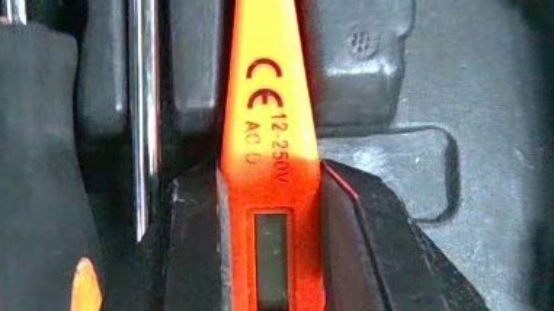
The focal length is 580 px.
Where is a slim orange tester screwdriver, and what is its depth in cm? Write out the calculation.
Position in the image: (268, 223)
Opposite edges: (223, 144), (314, 141)
Apparent size = √((314 - 223)² + (144 - 141)²) = 91 px
Physical size ≈ 1.5 cm
Distance from the camera = focal length × physical size / apparent size = 580 × 1.5 / 91 = 9.6 cm
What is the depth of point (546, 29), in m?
0.110
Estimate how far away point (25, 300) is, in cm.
8.9
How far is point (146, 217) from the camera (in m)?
0.097
